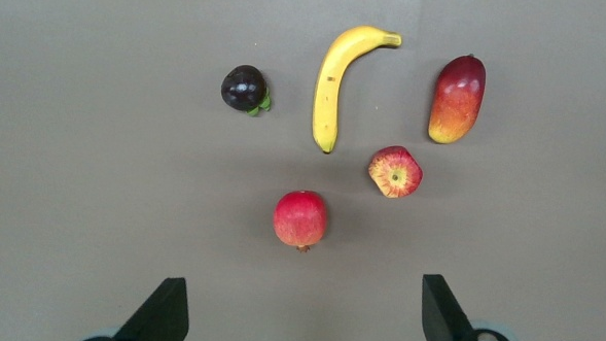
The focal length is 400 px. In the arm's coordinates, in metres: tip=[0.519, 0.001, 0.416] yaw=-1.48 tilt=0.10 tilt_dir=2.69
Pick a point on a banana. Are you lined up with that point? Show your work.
Banana: pixel (331, 89)
Where the gripper would land: (340, 126)
Offset right in the image ≈ -0.010 m
Offset up in the image ≈ 0.056 m
Image right, in the arm's axes = (cos(yaw), sin(yaw)) = (cos(-1.48), sin(-1.48)) = (0.091, -0.996)
Image up, in the arm's axes = (-sin(yaw), cos(yaw)) = (0.996, 0.091)
Move = offset right · image right + offset up · image up = -0.010 · (0.091, -0.996) + 0.056 · (0.996, 0.091) = (0.055, 0.015) m
Target = tip + move = (0.519, 0.001) + (0.055, 0.015) = (0.574, 0.016) m
Distance to move = √(0.055² + 0.015²) = 0.057 m
Lined up (within 0.02 m)? 0.057 ≥ 0.02, so no
